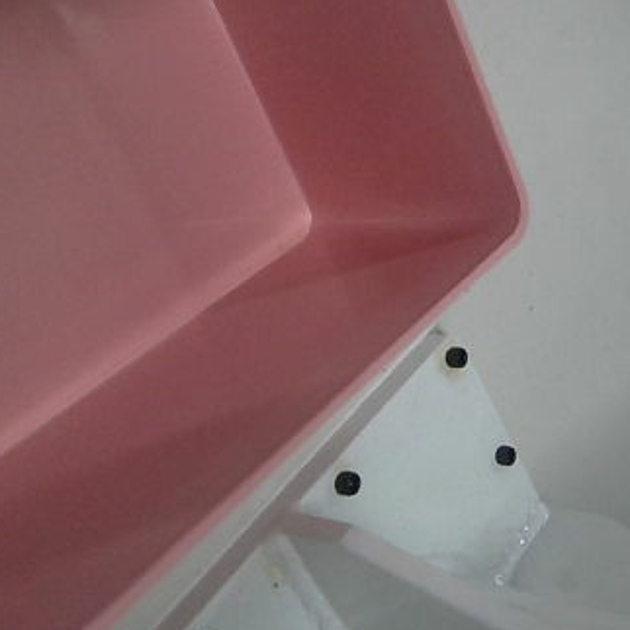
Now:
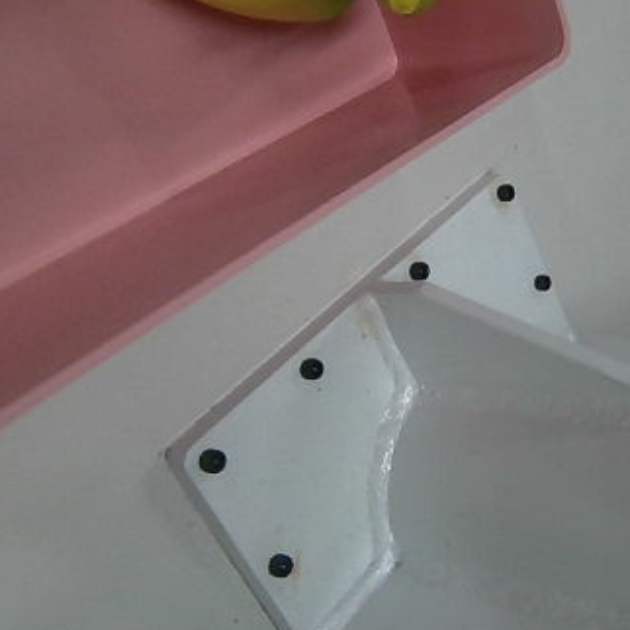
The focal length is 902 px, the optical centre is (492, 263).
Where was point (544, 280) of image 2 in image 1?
[508, 453]
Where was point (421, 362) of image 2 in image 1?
[352, 612]
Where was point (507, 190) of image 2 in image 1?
[458, 354]
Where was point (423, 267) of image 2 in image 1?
[353, 478]
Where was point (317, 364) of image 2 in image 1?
out of view
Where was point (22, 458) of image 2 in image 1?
out of view
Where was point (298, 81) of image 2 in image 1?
[176, 265]
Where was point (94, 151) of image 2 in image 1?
out of view
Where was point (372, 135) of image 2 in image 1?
[265, 369]
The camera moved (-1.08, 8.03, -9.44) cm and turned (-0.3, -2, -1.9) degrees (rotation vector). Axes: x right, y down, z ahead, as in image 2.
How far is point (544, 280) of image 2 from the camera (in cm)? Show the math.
In image 1: (508, 453)
Lens distortion: small
Without the rotation = (508, 453) rotated by (0.3, 2, 1.9) degrees = (533, 449)
Disparity in y = 449 - 280 = 169 px
Pixels from centre = 449 - 263 = 186 px
Depth = (focal length × move down - pixels from centre × move ahead) / disparity = (902 × 8.03 - 186 × (-9.44)) / 169 = (7243.06 - (-1755.84)) / 169 = 8998.9 / 169 = 53.2 cm
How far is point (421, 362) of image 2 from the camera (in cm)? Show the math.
In image 1: (352, 612)
Lens distortion: small
Without the rotation = (352, 612) rotated by (0.3, 2, 1.9) degrees = (373, 601)
Disparity in y = 601 - 362 = 239 px
Pixels from centre = 601 - 263 = 338 px
Depth = (focal length × move down - pixels from centre × move ahead) / disparity = (902 × 8.03 - 338 × (-9.44)) / 239 = (7243.06 - (-3190.72)) / 239 = 10433.78 / 239 = 43.7 cm
